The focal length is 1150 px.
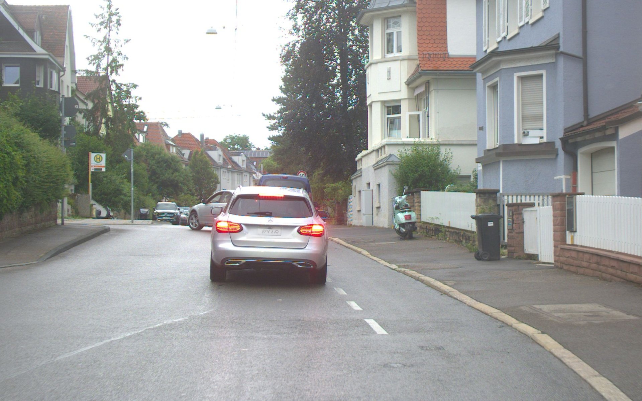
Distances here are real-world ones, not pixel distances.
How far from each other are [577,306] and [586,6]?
13.7 m

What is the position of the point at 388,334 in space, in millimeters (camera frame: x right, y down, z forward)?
(718, 1418, 11853)

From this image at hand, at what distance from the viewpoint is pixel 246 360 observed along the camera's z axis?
32.1 ft

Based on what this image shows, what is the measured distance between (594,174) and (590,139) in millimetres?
786

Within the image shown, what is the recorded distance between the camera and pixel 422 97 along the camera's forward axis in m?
43.4

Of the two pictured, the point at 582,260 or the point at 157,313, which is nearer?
the point at 157,313

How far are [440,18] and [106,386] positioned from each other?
111ft

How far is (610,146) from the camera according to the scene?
24550 millimetres

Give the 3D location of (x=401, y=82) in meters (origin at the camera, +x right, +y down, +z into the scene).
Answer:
(3.15, -4.33, 43.84)

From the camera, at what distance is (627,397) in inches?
320

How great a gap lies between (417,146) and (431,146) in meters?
0.52

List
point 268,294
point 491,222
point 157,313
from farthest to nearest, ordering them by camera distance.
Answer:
point 491,222 → point 268,294 → point 157,313

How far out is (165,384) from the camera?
870 centimetres

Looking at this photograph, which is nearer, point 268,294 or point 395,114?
point 268,294

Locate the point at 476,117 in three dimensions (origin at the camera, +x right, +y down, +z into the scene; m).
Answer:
(5.61, -2.79, 40.77)

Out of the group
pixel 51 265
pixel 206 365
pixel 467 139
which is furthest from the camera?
pixel 467 139

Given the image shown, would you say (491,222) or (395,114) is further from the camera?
(395,114)

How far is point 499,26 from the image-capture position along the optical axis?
109 feet

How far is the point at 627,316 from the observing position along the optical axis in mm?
12614

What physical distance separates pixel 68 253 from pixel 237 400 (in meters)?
15.9

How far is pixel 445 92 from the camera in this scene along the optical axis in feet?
134

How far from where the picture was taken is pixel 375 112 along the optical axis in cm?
5351

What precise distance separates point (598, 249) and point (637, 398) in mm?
10029
